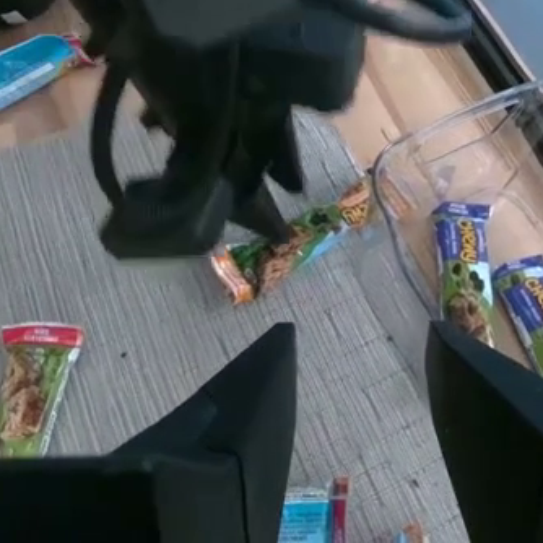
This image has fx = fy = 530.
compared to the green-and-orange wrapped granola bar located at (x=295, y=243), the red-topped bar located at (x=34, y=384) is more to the left in this shot.
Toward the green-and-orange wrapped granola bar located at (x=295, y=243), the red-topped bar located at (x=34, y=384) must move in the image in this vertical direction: up.
